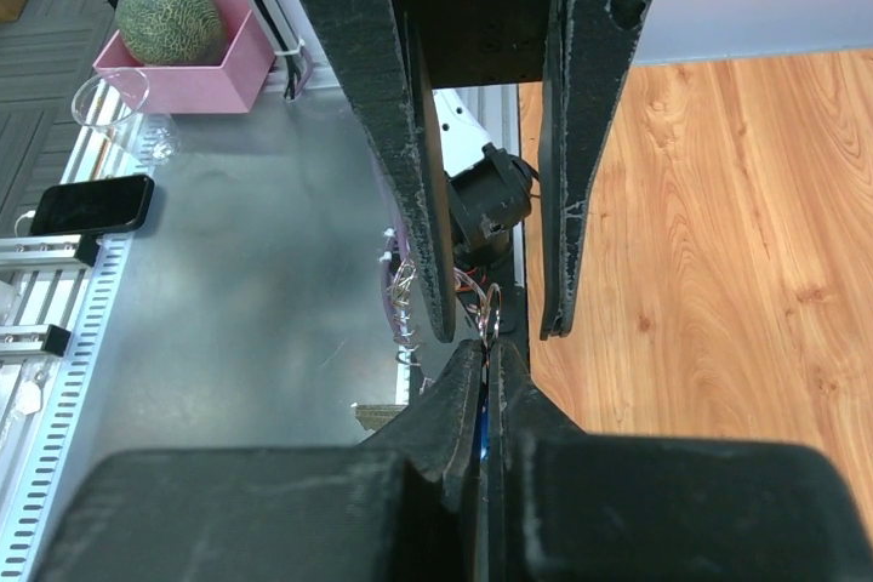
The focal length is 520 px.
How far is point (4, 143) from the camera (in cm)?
186.5
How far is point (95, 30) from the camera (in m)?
2.070
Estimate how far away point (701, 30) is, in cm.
66.1
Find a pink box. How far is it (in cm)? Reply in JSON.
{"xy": [200, 91], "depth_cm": 64.4}
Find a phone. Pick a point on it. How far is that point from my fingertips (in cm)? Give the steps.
Where the fingertips would meet: at (463, 351), depth ≈ 14.9 cm
Phone: at (91, 204), depth ≈ 63.1 cm
Forward = object depth - fingertip depth = 63.1 - 14.9 = 48.2 cm
Right of the fingertips ≈ -47.5 cm
Down from the fingertips ≈ -12.1 cm
Total distance = sqrt(forward^2 + right^2 + down^2) = sqrt(48.2^2 + (-47.5)^2 + (-12.1)^2) = 68.7 cm
